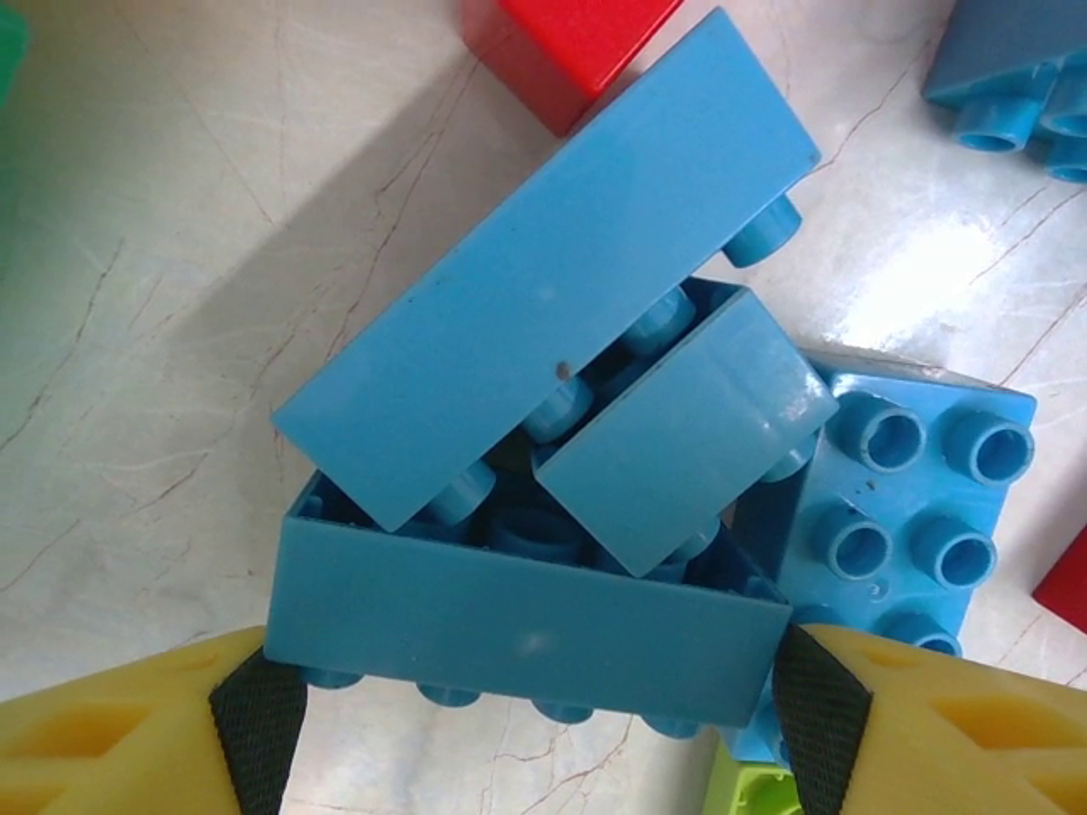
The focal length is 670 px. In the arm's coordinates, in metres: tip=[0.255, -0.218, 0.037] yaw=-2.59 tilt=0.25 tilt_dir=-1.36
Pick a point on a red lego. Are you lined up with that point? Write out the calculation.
Red lego: at (556, 51)
Spot straight below the gripper: (539, 661)
Gap right in the image ≈ 0.000 m
Gap up in the image ≈ 0.075 m
Image right, in the arm's axes = (cos(yaw), sin(yaw)) = (cos(-2.59), sin(-2.59)) = (-0.852, -0.524)
Image up, in the arm's axes = (-sin(yaw), cos(yaw)) = (0.524, -0.852)
Move = gap right * image right + gap up * image up = 0.000 * (-0.852, -0.524) + 0.075 * (0.524, -0.852) = (0.039, -0.064) m
Target = tip + move = (0.255, -0.218) + (0.039, -0.064) = (0.294, -0.282) m
Distance to move = sqrt(0.039^2 + (-0.064)^2) = 0.075 m
Lined up (within 0.02 m)? 0.075 >= 0.02, so no
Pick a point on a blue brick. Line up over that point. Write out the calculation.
Blue brick: at (681, 440)
Spot straight below the gripper: (539, 661)
Gap right in the image ≈ 0.015 m
Gap up in the image ≈ 0.034 m
Image right, in the arm's axes = (cos(yaw), sin(yaw)) = (cos(-2.59), sin(-2.59)) = (-0.852, -0.524)
Image up, in the arm's axes = (-sin(yaw), cos(yaw)) = (0.524, -0.852)
Move = gap right * image right + gap up * image up = 0.015 * (-0.852, -0.524) + 0.034 * (0.524, -0.852) = (0.005, -0.037) m
Target = tip + move = (0.255, -0.218) + (0.005, -0.037) = (0.260, -0.255) m
Distance to move = sqrt(0.005^2 + (-0.037)^2) = 0.037 m
Lined up already (within 0.02 m)? 0.037 >= 0.02, so no
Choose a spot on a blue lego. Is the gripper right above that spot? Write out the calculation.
Blue lego: at (673, 177)
Spot straight below the gripper: (539, 661)
Gap right in the image ≈ 0.013 m
Gap up in the image ≈ 0.063 m
Image right, in the arm's axes = (cos(yaw), sin(yaw)) = (cos(-2.59), sin(-2.59)) = (-0.852, -0.524)
Image up, in the arm's axes = (-sin(yaw), cos(yaw)) = (0.524, -0.852)
Move = gap right * image right + gap up * image up = 0.013 * (-0.852, -0.524) + 0.063 * (0.524, -0.852) = (0.022, -0.060) m
Target = tip + move = (0.255, -0.218) + (0.022, -0.060) = (0.277, -0.278) m
Distance to move = sqrt(0.022^2 + (-0.060)^2) = 0.064 m
Lined up (within 0.02 m)? 0.064 >= 0.02, so no
